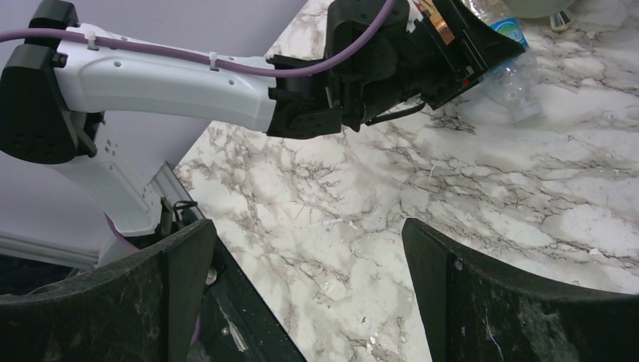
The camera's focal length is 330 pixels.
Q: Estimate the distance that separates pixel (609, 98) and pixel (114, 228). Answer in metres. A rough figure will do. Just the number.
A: 0.68
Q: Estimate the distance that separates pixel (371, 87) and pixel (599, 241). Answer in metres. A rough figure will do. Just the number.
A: 0.28
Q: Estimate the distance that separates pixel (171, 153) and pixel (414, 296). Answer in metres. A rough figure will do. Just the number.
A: 0.68
